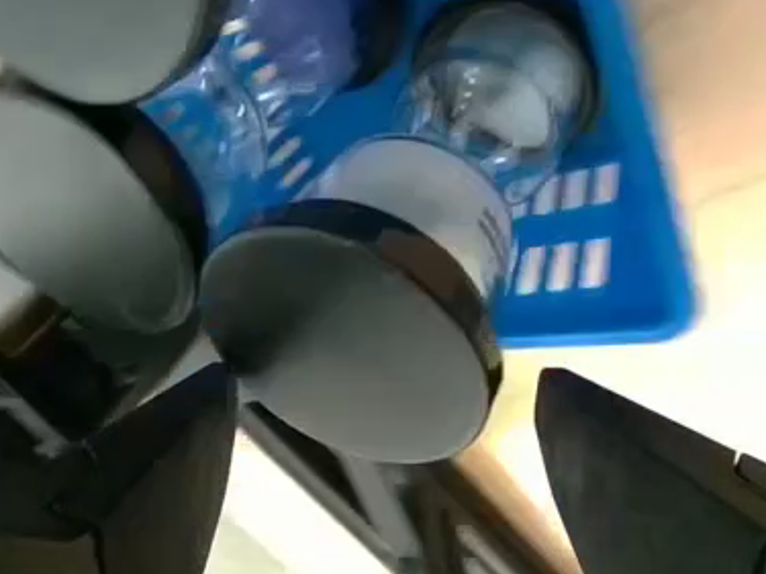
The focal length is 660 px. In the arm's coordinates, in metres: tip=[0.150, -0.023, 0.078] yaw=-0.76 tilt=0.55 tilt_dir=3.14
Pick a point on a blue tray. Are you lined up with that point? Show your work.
Blue tray: pixel (599, 291)
Spot straight below the gripper: (383, 393)
Gap right in the image ≈ 0.030 m
Gap up in the image ≈ -0.001 m
Image right, in the arm's axes = (cos(yaw), sin(yaw)) = (cos(-0.76), sin(-0.76)) = (0.725, -0.689)
Image up, in the arm's axes = (-sin(yaw), cos(yaw)) = (0.689, 0.725)
Move = gap right · image right + gap up · image up = 0.030 · (0.725, -0.689) + (-0.001) · (0.689, 0.725) = (0.021, -0.021) m
New position = tip + move = (0.150, -0.023) + (0.021, -0.021) = (0.171, -0.044) m
Distance to move = √(0.021² + (-0.021)²) = 0.030 m
Lined up (within 0.02 m)? 0.030 ≥ 0.02, so no
